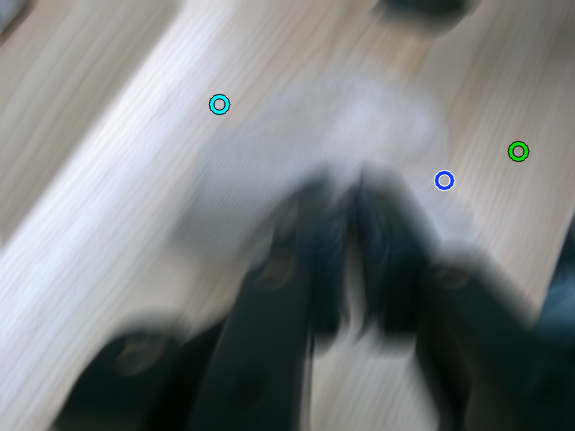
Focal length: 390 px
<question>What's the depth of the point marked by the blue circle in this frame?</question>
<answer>5.4 in.</answer>
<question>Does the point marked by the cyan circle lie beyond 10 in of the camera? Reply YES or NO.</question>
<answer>NO.</answer>
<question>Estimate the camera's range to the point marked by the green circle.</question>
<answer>6.0 in.</answer>
